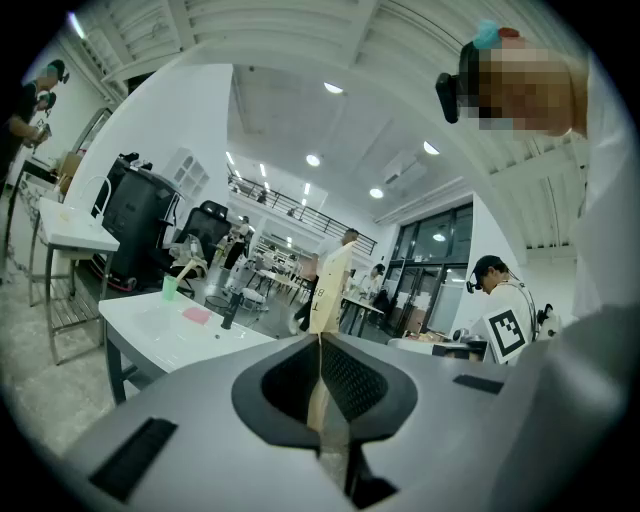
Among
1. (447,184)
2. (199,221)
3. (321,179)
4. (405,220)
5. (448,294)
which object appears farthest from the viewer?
(321,179)

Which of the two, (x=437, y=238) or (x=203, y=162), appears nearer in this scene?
(x=203, y=162)

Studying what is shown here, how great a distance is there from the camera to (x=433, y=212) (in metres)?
4.63

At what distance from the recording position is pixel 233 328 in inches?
24.33

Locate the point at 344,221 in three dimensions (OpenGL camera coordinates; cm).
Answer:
(127.1, 182.7, -729.6)

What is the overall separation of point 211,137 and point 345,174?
201.11 inches

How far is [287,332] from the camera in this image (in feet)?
6.46

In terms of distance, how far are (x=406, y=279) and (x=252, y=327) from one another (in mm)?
5074

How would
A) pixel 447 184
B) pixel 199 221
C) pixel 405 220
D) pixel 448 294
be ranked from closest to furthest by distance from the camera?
pixel 199 221
pixel 448 294
pixel 447 184
pixel 405 220

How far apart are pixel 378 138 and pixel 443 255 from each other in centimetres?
424.3

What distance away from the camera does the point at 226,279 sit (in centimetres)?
310.8

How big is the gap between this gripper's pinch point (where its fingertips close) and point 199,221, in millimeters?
2013

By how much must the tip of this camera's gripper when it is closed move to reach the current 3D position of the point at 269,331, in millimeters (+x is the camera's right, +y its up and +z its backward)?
(-631, -874, -1653)

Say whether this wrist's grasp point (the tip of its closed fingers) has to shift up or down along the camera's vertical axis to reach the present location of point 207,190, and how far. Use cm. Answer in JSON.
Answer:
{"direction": "up", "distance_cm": 173.6}

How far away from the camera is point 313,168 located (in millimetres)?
6250

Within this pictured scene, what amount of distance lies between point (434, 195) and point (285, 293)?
601.6 cm

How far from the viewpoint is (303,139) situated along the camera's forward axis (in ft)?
16.48

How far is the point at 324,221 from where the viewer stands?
7166 millimetres

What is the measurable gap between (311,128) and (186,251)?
18.994 ft

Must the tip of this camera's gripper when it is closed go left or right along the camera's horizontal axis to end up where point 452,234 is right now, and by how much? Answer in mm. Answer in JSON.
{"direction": "right", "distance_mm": 4069}

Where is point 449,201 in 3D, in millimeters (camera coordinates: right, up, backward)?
(4196, 1833, -3810)

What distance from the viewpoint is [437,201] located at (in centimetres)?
432.7

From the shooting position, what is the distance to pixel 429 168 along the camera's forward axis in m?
3.98

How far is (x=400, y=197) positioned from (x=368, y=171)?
176.2 centimetres

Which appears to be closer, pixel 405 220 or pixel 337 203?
pixel 405 220

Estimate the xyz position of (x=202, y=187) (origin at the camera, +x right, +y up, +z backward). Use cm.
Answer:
(-270.3, 165.6, -283.2)

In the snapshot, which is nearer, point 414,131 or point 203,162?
point 203,162
